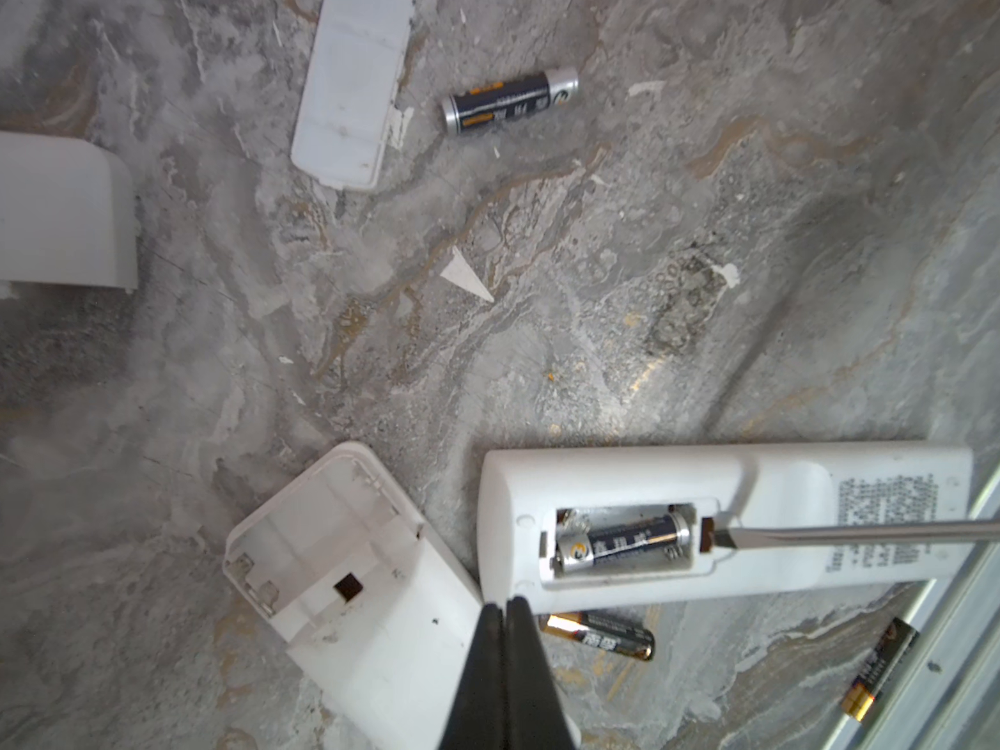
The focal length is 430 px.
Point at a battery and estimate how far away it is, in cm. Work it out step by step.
Pixel: (497, 101)
Edges: (444, 116), (578, 81)
Apparent size = √((578 - 444)² + (116 - 81)²) = 138 px
Real size ≈ 4.2 cm
Distance = focal length · real size / apparent size = 430 · 4.2 / 138 = 13.1 cm
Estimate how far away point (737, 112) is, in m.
0.15
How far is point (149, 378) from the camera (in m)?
0.13
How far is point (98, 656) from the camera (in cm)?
13.8
